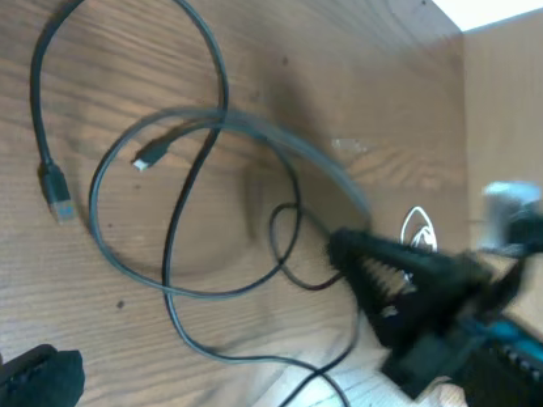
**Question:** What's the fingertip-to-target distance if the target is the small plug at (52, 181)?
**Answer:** 21 centimeters

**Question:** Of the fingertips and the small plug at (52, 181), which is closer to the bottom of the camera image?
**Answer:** the fingertips

